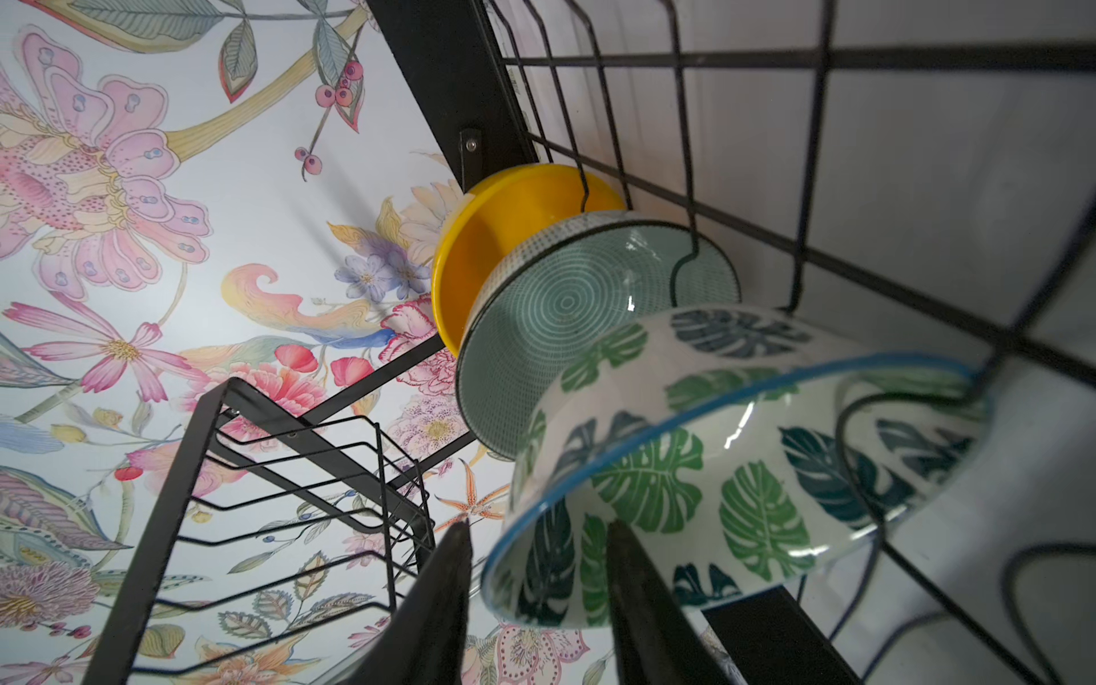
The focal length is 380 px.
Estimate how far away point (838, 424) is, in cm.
10.7
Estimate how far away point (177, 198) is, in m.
0.271
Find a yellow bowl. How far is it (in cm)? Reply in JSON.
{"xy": [531, 196], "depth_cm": 17.0}
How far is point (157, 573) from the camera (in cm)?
13.7
